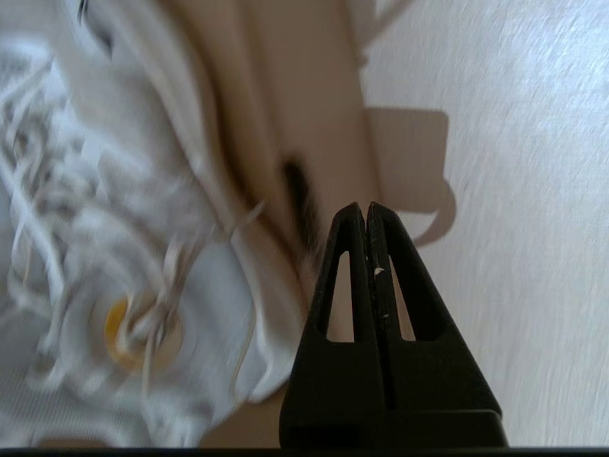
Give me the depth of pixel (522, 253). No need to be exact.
0.22 m.
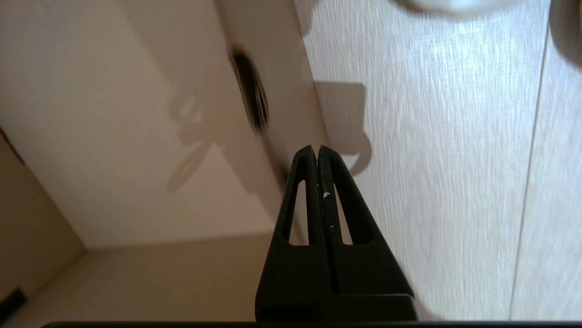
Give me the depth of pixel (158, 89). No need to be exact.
0.23 m.
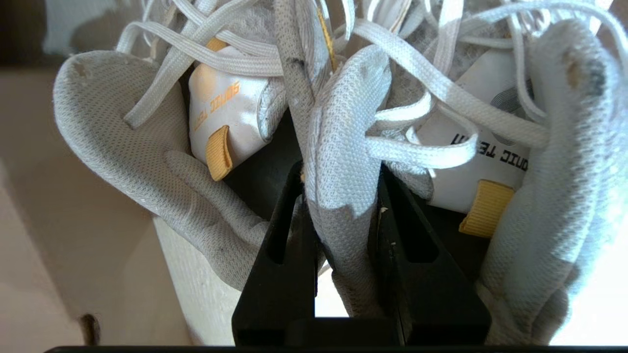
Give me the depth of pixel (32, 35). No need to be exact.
0.23 m.
